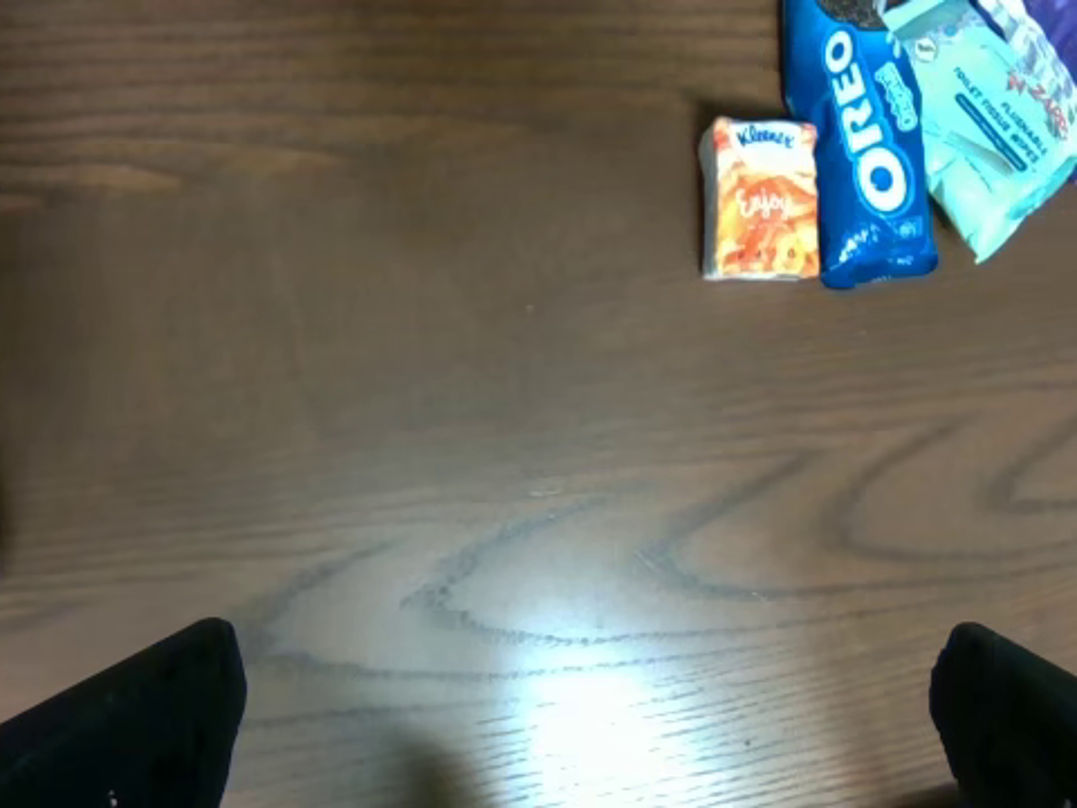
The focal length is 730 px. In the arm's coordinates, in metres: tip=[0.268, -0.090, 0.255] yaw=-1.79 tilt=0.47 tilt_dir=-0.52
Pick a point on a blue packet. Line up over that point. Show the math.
Blue packet: at (851, 86)
Spot straight below the gripper: (499, 468)
Offset right in the image ≈ 0.161 m
Offset up in the image ≈ 0.182 m
Image right, in the arm's axes = (cos(yaw), sin(yaw)) = (cos(-1.79), sin(-1.79)) = (-0.217, -0.976)
Image up, in the arm's axes = (-sin(yaw), cos(yaw)) = (0.976, -0.217)
Move = offset right · image right + offset up · image up = 0.161 · (-0.217, -0.976) + 0.182 · (0.976, -0.217) = (0.143, -0.197) m
Target = tip + move = (0.268, -0.090) + (0.143, -0.197) = (0.411, -0.287) m
Length of the move = √(0.143² + (-0.197)²) = 0.243 m
Already lined up (within 0.02 m)? 0.243 ≥ 0.02, so no
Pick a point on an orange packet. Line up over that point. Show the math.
Orange packet: at (755, 153)
Spot straight below the gripper: (499, 468)
Offset right in the image ≈ 0.114 m
Offset up in the image ≈ 0.147 m
Image right, in the arm's axes = (cos(yaw), sin(yaw)) = (cos(-1.79), sin(-1.79)) = (-0.217, -0.976)
Image up, in the arm's axes = (-sin(yaw), cos(yaw)) = (0.976, -0.217)
Move = offset right · image right + offset up · image up = 0.114 · (-0.217, -0.976) + 0.147 · (0.976, -0.217) = (0.119, -0.143) m
Target = tip + move = (0.268, -0.090) + (0.119, -0.143) = (0.387, -0.233) m
Length of the move = √(0.119² + (-0.143)²) = 0.186 m
Already lined up (within 0.02 m)? 0.186 ≥ 0.02, so no
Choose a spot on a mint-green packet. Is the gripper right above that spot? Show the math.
Mint-green packet: at (1006, 142)
Spot straight below the gripper: (499, 468)
Offset right in the image ≈ 0.238 m
Offset up in the image ≈ 0.160 m
Image right, in the arm's axes = (cos(yaw), sin(yaw)) = (cos(-1.79), sin(-1.79)) = (-0.217, -0.976)
Image up, in the arm's axes = (-sin(yaw), cos(yaw)) = (0.976, -0.217)
Move = offset right · image right + offset up · image up = 0.238 · (-0.217, -0.976) + 0.160 · (0.976, -0.217) = (0.105, -0.267) m
Target = tip + move = (0.268, -0.090) + (0.105, -0.267) = (0.373, -0.357) m
Length of the move = √(0.105² + (-0.267)²) = 0.287 m
Lined up (within 0.02 m)? 0.287 ≥ 0.02, so no
